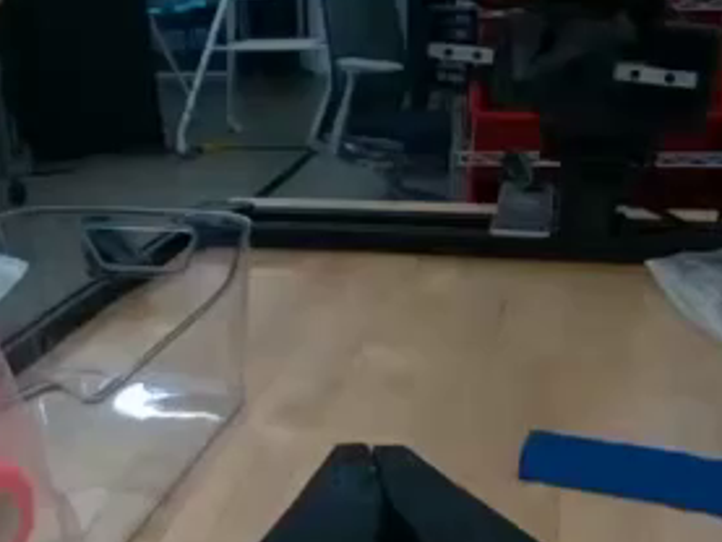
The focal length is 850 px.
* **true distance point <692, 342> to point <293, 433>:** 0.280 metres.
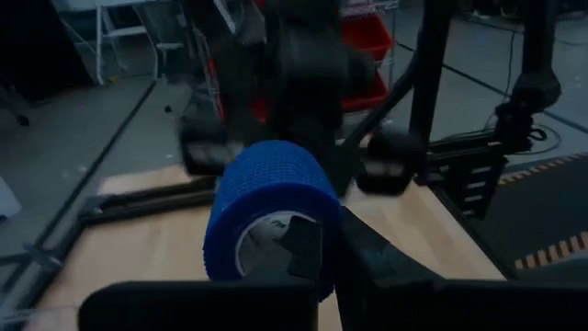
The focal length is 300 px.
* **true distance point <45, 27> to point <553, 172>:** 5.446 metres.
